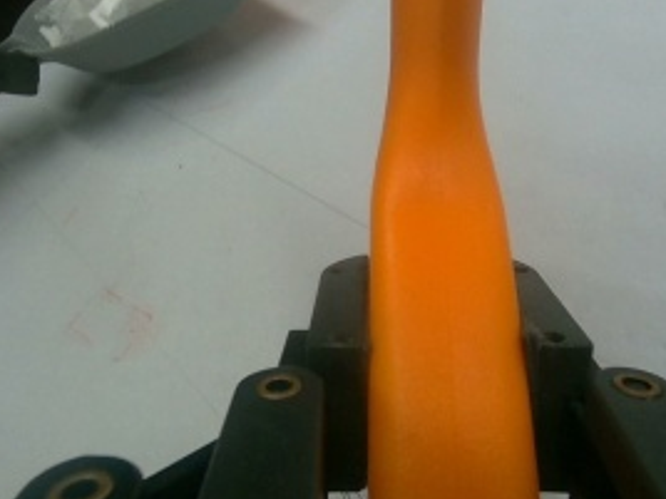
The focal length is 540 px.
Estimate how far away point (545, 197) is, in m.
0.201
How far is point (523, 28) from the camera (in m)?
0.260
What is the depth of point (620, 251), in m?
0.179
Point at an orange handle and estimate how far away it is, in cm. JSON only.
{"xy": [453, 450], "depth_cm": 7.1}
